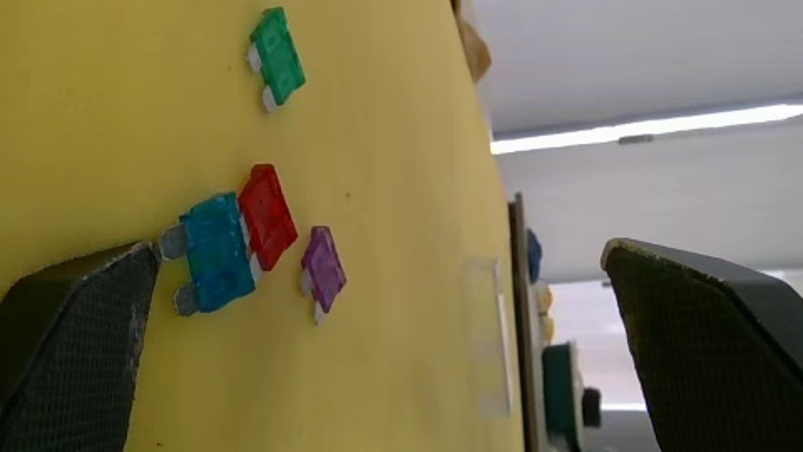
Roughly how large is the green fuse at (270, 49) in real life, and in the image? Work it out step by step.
Real size: about 2.0 cm
Edge pixels: (260, 16), (286, 101)
Size in pixels = sqrt((286 - 260)^2 + (101 - 16)^2) = 89 px
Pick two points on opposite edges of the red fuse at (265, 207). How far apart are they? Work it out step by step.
Real size: about 2.2 cm
Edge pixels: (256, 164), (277, 263)
Size in pixels = sqrt((277 - 256)^2 + (263 - 164)^2) = 101 px
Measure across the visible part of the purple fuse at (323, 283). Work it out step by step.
Real size: about 2.3 cm
Edge pixels: (323, 226), (323, 318)
Size in pixels = 318 - 226 = 92 px
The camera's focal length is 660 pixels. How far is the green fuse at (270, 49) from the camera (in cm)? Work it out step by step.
Depth = focal length * real size / size in pixels = 660 * 2.0 / 89 = 14.8 cm
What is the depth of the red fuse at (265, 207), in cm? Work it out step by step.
Depth = focal length * real size / size in pixels = 660 * 2.2 / 101 = 14.4 cm
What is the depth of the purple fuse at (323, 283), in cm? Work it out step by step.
Depth = focal length * real size / size in pixels = 660 * 2.3 / 92 = 16.5 cm
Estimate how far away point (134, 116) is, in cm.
10.4
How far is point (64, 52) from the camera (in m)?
0.09
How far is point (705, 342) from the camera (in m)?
0.07
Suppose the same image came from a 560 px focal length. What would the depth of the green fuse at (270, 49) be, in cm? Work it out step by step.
Depth = focal length * real size / size in pixels = 560 * 2.0 / 89 = 12.6 cm
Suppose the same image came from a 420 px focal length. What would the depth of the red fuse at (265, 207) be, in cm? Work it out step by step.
Depth = focal length * real size / size in pixels = 420 * 2.2 / 101 = 9.1 cm
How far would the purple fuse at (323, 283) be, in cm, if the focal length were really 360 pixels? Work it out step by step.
Depth = focal length * real size / size in pixels = 360 * 2.3 / 92 = 9.0 cm
